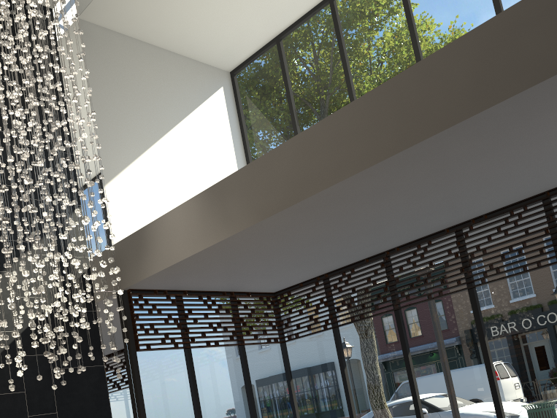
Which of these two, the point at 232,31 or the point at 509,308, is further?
the point at 232,31

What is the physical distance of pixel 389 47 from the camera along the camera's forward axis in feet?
24.2

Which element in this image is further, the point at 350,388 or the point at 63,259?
the point at 350,388

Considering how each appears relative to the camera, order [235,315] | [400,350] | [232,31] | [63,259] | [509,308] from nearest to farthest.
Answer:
[63,259] < [509,308] < [400,350] < [235,315] < [232,31]

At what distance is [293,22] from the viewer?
27.5ft

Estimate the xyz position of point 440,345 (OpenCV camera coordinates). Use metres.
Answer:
(1.68, 1.40, 6.44)

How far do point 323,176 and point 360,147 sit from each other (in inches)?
13.9

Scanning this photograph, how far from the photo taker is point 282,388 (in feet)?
25.1

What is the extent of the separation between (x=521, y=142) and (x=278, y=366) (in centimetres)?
427

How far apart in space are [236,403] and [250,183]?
3.00 meters

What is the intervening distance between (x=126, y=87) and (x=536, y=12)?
4.91m

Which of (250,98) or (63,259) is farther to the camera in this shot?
(250,98)

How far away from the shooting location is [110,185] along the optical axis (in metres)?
6.88

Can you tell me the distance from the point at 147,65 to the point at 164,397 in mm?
4006

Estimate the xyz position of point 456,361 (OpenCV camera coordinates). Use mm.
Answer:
(1808, 1535, 6298)

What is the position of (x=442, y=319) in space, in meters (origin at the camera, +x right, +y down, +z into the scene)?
(1.69, 1.14, 6.47)

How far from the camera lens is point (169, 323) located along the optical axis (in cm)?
662

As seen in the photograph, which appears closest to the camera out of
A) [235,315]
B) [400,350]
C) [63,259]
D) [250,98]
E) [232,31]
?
[63,259]

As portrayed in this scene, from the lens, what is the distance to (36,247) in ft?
14.9

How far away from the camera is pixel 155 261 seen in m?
6.06

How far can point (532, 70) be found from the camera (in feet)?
12.5

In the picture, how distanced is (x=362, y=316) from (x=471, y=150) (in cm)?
299

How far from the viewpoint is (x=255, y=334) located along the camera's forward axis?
7497 millimetres
